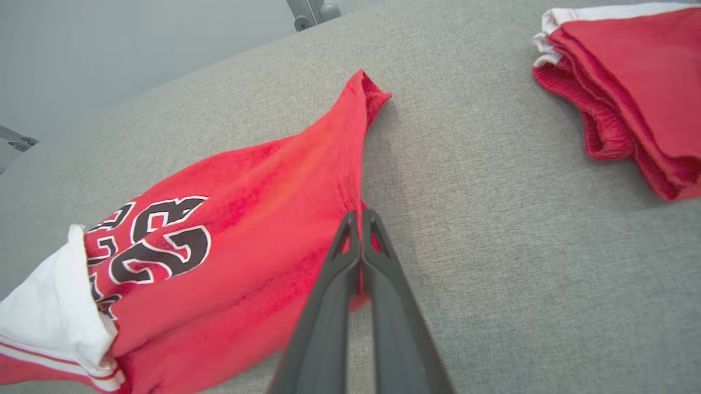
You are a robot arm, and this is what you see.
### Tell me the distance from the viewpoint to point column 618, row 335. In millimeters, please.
150 mm.

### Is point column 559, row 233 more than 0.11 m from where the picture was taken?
Yes.

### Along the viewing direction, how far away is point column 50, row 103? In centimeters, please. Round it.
70 cm.

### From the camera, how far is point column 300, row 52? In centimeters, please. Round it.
32 cm.

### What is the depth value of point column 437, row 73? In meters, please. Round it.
0.25 m.

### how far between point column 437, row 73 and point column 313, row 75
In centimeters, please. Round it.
13 cm.

